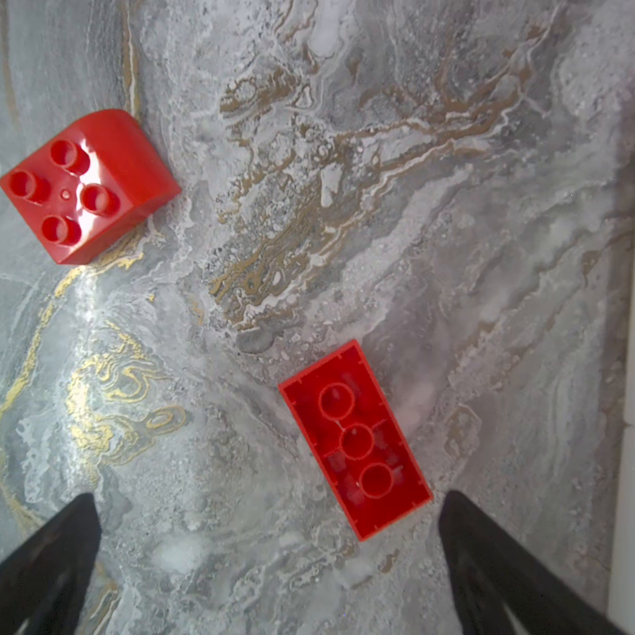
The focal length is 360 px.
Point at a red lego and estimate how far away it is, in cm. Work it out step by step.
Pixel: (92, 183)
Endpoints: (31, 229), (148, 141)
Span in the image = √((148 - 31)² + (229 - 141)²) = 146 px
Physical span ≈ 4.9 cm
Depth = focal length · physical span / span in the image = 360 · 4.9 / 146 = 12.1 cm
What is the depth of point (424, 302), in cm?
14.9
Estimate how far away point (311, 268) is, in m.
0.145
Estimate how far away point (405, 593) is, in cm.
16.0
